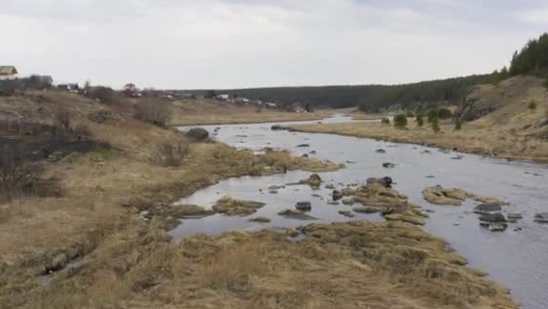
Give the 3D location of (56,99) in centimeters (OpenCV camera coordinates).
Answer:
(-2836, -710, 6105)

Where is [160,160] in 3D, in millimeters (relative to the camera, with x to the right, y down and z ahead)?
(-10159, 563, 41970)

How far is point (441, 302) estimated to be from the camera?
13.9m

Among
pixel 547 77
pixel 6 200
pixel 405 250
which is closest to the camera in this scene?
pixel 405 250

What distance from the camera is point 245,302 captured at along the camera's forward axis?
1330 centimetres

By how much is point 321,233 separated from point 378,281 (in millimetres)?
6579

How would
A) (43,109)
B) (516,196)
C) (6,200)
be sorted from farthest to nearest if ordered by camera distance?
1. (43,109)
2. (516,196)
3. (6,200)

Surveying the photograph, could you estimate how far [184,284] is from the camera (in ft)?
48.1

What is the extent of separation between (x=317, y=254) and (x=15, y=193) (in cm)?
1680

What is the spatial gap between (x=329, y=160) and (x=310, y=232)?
28.4 meters

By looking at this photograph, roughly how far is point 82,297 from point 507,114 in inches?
2990

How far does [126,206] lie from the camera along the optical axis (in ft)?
87.9

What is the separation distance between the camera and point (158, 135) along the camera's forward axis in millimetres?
56339

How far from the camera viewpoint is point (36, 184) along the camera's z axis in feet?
87.7

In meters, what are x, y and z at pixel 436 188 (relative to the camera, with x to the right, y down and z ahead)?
(11.31, 2.38, 32.60)

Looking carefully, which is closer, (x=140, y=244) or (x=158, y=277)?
(x=158, y=277)

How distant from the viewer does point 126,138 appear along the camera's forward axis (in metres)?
50.1

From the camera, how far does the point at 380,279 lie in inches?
606

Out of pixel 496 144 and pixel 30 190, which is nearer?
pixel 30 190

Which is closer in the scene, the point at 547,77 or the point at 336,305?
the point at 336,305

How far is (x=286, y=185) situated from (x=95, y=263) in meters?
20.4

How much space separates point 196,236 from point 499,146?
47.3 meters

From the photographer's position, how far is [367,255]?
60.1 ft
